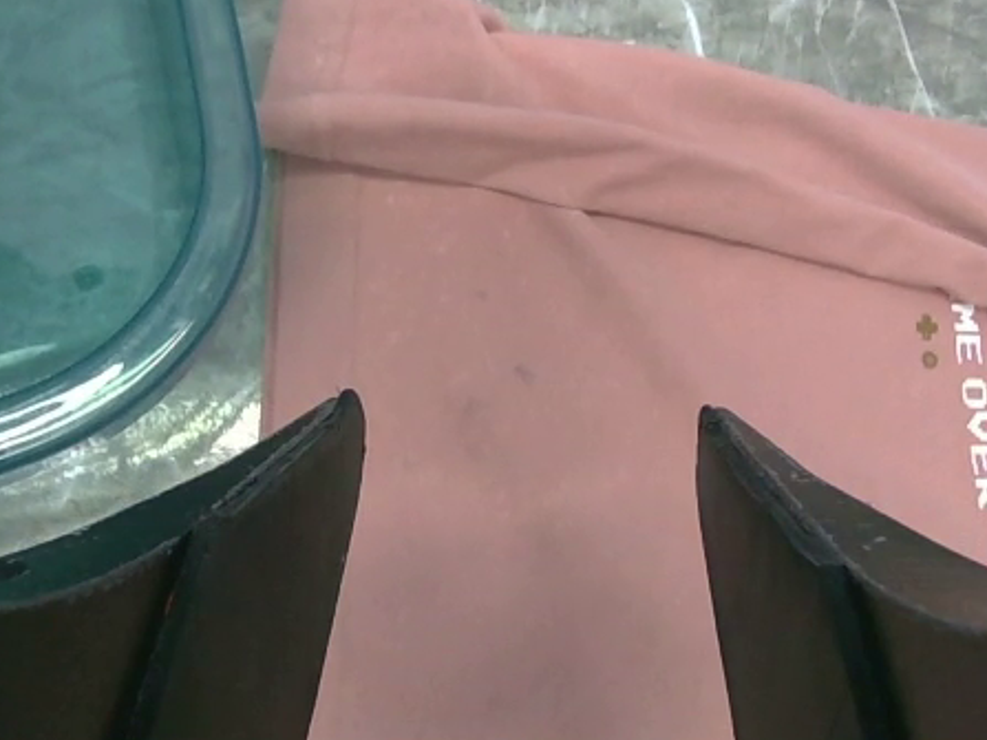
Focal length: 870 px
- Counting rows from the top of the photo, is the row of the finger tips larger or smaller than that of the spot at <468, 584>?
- Smaller.
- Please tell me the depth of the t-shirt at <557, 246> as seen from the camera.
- 33.1 cm.
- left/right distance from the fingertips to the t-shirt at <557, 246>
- 0.2 cm to the right.
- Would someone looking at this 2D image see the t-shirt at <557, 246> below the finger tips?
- No.
